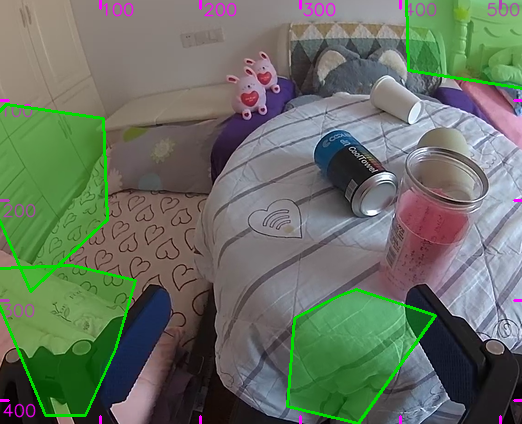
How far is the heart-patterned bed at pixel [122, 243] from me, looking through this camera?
roughly 979 millimetres
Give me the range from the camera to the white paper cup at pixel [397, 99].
roughly 453 millimetres
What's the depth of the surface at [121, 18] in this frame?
roughly 1273 millimetres
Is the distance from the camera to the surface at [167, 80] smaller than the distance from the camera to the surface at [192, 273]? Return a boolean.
false
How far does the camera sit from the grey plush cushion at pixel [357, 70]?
roughly 929 millimetres
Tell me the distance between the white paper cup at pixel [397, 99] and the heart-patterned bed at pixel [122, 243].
roughly 991 millimetres
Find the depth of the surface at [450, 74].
roughly 1022 millimetres
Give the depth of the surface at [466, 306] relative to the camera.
roughly 213 millimetres
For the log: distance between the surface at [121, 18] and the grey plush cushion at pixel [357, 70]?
roughly 1422 millimetres
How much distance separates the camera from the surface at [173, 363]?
roughly 572 millimetres
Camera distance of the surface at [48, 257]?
roughly 993 millimetres
